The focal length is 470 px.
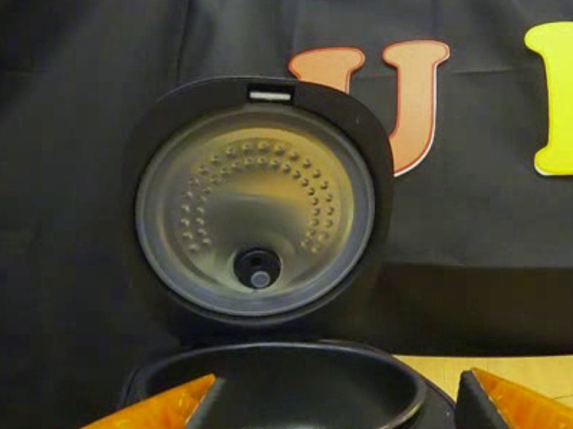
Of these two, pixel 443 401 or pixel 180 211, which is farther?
pixel 180 211

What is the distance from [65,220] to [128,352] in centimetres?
33.0

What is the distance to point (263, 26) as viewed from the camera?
3.032 ft

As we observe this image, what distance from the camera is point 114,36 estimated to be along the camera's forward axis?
86.0 centimetres

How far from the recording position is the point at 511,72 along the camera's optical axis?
2.102 feet

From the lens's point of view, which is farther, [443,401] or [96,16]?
[96,16]

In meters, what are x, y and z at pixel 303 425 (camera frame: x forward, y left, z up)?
(0.354, -0.009, -0.207)

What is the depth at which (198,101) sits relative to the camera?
30.3 centimetres

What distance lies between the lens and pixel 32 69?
74.6 centimetres

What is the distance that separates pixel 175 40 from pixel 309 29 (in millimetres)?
328

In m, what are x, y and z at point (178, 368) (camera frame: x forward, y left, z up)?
(0.314, 0.082, -0.129)

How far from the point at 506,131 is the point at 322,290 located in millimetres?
467

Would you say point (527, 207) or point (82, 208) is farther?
point (82, 208)

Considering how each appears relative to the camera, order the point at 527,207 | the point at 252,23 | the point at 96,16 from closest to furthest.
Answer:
the point at 527,207
the point at 96,16
the point at 252,23

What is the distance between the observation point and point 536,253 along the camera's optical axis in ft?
2.02

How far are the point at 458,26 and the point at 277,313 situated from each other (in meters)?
0.65

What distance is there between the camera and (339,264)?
387mm

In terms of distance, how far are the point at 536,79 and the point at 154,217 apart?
0.62m

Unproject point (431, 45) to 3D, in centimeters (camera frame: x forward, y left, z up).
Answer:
(72.9, -25.3, 34.4)

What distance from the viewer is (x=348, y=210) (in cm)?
36.8

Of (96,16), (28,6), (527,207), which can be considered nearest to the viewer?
(527,207)

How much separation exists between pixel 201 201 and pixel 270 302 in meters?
0.11

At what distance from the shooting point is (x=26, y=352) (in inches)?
29.48
